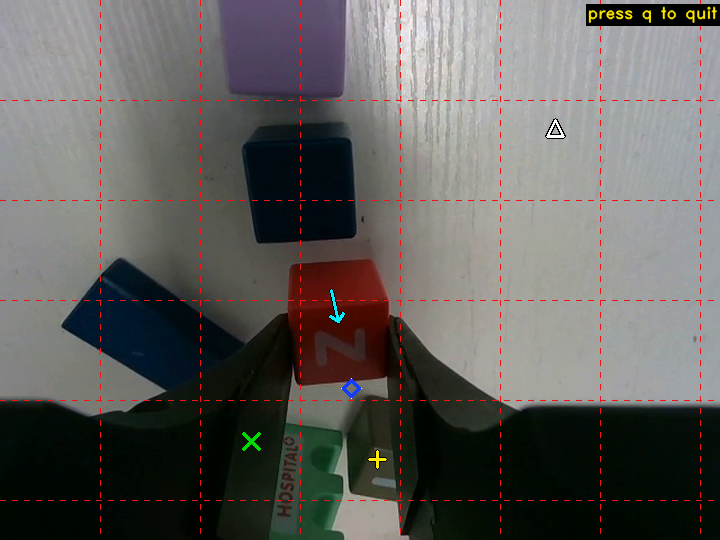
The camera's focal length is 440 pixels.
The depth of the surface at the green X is nine centimetres.
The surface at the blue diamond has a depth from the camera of nineteen centimetres.
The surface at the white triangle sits fifteen centimetres from the camera.
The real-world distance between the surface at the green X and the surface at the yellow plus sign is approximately ten centimetres.
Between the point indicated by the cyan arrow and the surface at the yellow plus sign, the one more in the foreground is the point indicated by the cyan arrow.
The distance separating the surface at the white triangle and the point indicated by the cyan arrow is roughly ten centimetres.
